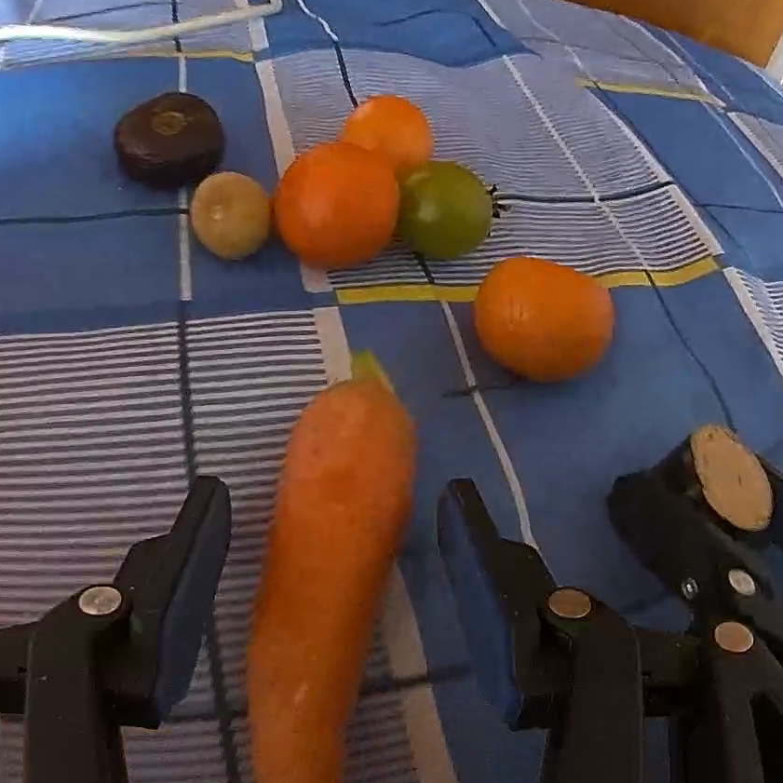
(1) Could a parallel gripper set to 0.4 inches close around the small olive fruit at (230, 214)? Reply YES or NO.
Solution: NO
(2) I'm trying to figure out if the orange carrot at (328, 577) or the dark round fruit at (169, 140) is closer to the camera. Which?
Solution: That would be the orange carrot.
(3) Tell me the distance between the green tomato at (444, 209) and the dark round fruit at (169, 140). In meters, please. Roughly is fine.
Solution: About 0.09 meters apart.
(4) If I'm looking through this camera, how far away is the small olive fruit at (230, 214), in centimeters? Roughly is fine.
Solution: About 16 centimeters from the camera.
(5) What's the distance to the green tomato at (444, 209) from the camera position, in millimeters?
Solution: Looks like 170 millimeters.
